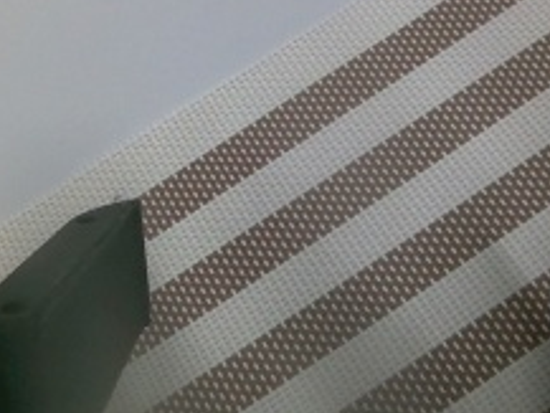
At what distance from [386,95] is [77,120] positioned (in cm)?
8.1

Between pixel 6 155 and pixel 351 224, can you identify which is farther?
pixel 6 155

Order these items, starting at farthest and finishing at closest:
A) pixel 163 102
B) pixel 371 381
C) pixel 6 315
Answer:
pixel 163 102 > pixel 371 381 > pixel 6 315

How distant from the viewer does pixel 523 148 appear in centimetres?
12.5

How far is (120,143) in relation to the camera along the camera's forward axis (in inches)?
5.71

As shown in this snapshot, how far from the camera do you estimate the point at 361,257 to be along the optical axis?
0.13 meters

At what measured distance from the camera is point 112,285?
0.279 ft

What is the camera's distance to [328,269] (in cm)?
12.7

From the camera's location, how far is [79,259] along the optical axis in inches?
3.01

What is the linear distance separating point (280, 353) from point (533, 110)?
8.2 cm

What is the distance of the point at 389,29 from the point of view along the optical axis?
0.455 feet

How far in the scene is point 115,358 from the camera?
8.6 centimetres

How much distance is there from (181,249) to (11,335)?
7.1 cm

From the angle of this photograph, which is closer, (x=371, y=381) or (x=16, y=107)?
(x=371, y=381)

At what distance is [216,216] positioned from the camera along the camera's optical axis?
0.14 metres

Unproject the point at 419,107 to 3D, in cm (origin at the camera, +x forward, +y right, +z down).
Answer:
(13.2, 3.5, -2.4)

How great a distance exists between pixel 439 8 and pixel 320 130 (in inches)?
1.75

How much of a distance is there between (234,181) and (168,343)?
4.1 cm

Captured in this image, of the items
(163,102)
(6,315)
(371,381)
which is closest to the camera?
(6,315)

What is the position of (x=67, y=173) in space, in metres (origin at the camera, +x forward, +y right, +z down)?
(0.145, -0.054, -0.009)

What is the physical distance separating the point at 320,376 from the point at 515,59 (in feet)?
0.29

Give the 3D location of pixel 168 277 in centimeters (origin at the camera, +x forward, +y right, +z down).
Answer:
(13.3, -2.5, 1.7)
